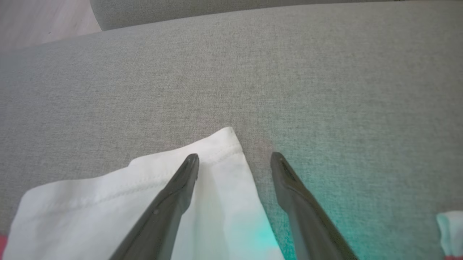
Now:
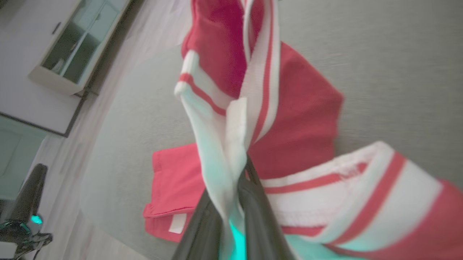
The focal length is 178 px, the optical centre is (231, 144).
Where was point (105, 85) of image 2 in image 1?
out of view
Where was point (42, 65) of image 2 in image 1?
out of view
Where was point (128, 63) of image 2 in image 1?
out of view
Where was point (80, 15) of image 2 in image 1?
out of view
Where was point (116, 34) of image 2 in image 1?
out of view
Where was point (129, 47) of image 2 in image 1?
out of view
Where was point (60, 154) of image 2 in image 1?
out of view
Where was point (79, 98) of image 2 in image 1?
out of view
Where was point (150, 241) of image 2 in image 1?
out of view
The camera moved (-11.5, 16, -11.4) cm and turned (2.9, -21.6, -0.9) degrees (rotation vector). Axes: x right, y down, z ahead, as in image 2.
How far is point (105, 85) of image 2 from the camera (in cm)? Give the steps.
Match in image 1: out of view, so can't triangulate
Depth by eye: about 180.1 cm
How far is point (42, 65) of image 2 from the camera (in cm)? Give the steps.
Match in image 1: out of view, so can't triangulate
Depth by eye: about 145.3 cm
